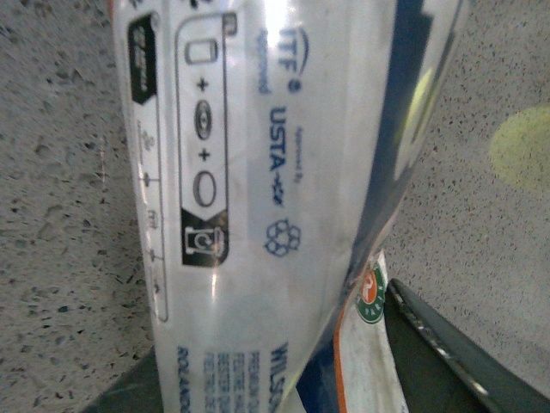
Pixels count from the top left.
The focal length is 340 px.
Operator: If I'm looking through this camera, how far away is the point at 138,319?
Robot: About 11.0 centimetres
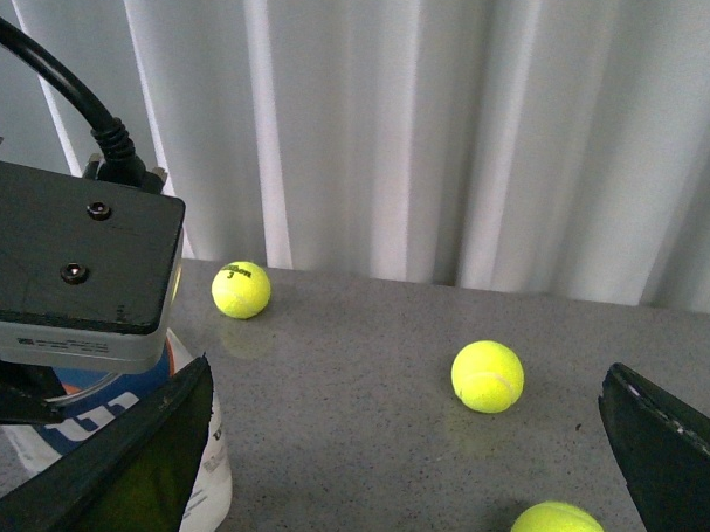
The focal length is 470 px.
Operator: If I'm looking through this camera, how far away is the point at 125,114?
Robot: About 61.4 centimetres
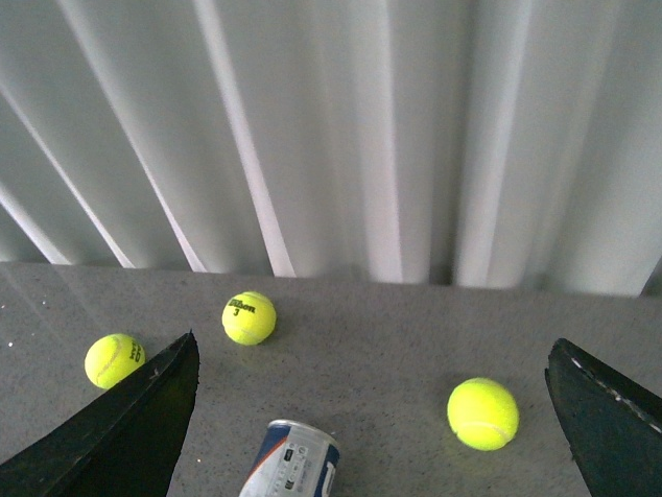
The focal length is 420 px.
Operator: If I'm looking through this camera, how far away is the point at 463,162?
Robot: About 49.0 centimetres
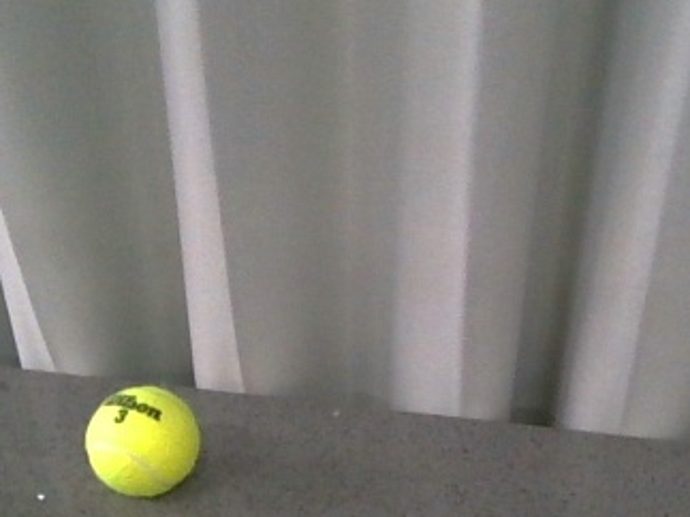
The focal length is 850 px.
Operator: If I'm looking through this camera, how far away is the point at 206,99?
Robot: About 52.8 centimetres
